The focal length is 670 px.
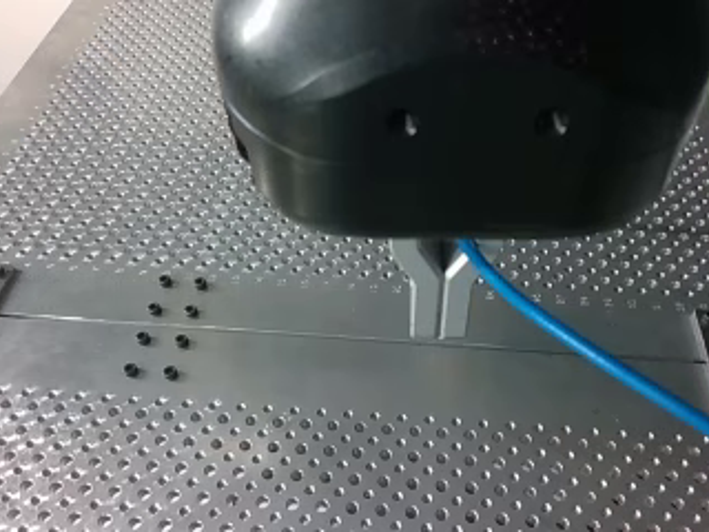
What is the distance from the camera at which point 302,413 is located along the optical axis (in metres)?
0.496

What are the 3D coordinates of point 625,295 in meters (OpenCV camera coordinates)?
(0.232, 0.026, 0.565)

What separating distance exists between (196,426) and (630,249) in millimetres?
404

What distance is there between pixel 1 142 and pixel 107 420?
37.3cm

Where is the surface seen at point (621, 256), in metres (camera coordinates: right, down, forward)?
(0.241, -0.009, 0.597)

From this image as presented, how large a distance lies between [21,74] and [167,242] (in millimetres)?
345

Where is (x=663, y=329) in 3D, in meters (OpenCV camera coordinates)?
(0.254, 0.052, 0.542)

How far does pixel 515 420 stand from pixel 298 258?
0.236 meters

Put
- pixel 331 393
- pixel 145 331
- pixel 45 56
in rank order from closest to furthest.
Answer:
1. pixel 331 393
2. pixel 145 331
3. pixel 45 56

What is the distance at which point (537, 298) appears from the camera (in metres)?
0.568

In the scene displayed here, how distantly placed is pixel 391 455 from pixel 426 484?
1.27 inches

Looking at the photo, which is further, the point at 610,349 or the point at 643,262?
the point at 643,262

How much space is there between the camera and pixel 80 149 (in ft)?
2.327

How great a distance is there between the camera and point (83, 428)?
49.2 centimetres

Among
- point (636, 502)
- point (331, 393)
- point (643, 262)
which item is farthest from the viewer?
point (643, 262)

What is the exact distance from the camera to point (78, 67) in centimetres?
81.1

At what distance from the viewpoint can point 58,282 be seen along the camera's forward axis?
0.587 m

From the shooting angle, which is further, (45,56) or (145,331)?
(45,56)

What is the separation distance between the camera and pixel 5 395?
0.513 m

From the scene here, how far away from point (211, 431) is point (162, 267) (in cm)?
17.2

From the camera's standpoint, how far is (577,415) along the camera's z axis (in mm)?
490

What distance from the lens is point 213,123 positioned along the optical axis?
0.738 meters

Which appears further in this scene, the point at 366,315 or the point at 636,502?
the point at 366,315
